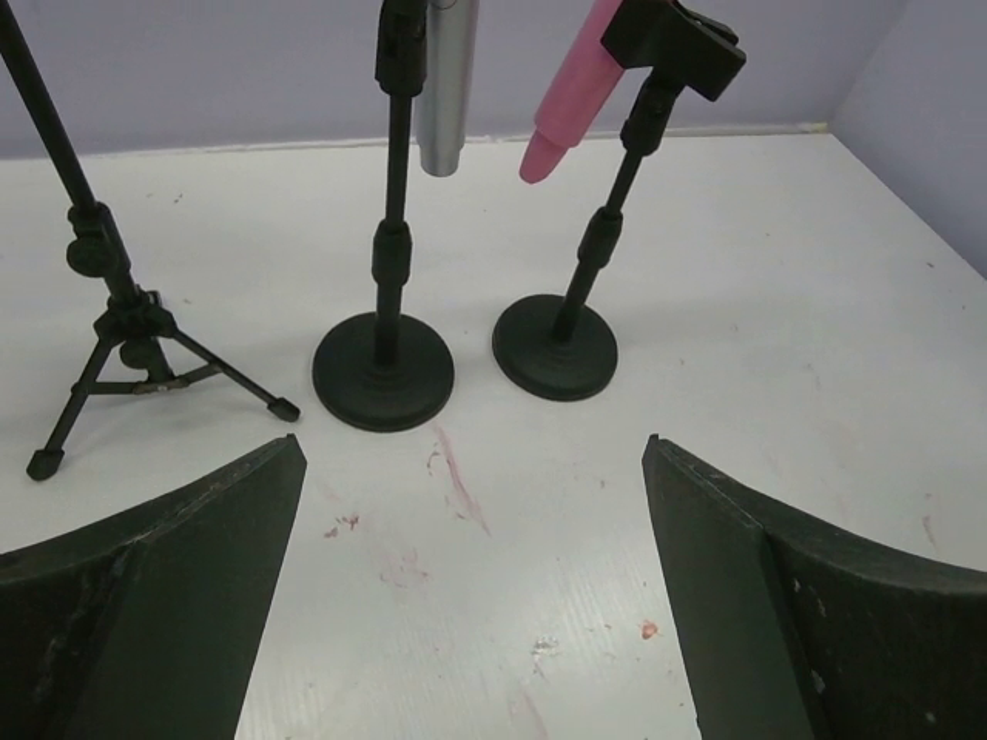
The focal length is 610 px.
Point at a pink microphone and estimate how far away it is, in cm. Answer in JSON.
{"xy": [588, 76], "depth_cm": 32.3}
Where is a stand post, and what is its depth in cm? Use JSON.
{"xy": [381, 366], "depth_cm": 46.4}
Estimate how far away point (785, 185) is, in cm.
77.3
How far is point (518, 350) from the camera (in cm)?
50.2
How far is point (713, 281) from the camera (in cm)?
62.9
